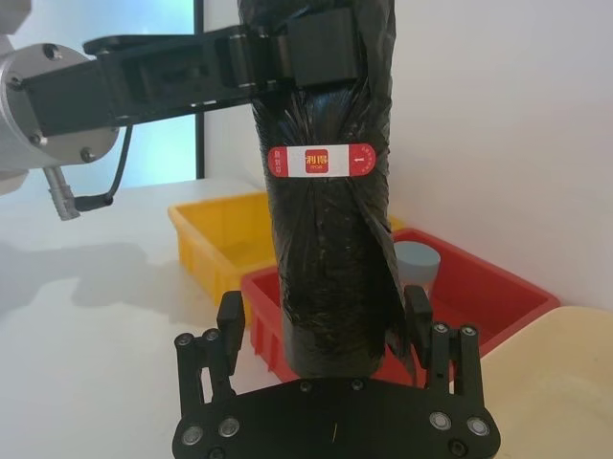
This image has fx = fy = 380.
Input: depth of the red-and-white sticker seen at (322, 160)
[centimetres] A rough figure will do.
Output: approximately 11 cm
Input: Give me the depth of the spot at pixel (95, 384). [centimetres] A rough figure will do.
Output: approximately 30 cm
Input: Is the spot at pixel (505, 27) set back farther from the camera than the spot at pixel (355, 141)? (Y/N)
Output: Y
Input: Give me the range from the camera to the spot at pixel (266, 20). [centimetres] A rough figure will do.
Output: approximately 11 cm
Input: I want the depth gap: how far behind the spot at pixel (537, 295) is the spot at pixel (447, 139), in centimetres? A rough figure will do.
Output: approximately 6 cm
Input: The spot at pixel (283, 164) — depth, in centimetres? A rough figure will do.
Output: approximately 12 cm
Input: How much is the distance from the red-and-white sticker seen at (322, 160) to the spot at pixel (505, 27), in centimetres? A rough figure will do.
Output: approximately 33 cm
